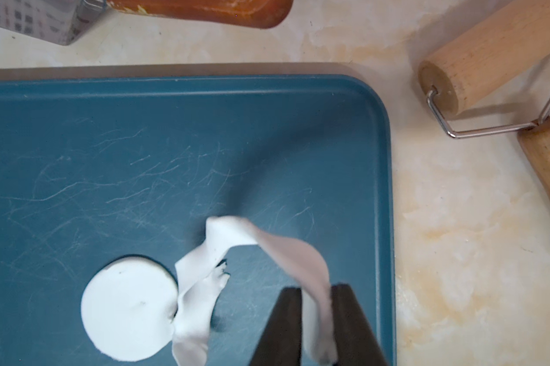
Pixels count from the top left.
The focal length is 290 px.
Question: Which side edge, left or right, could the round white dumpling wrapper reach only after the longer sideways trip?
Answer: Right

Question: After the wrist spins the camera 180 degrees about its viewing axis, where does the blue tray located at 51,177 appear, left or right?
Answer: Right

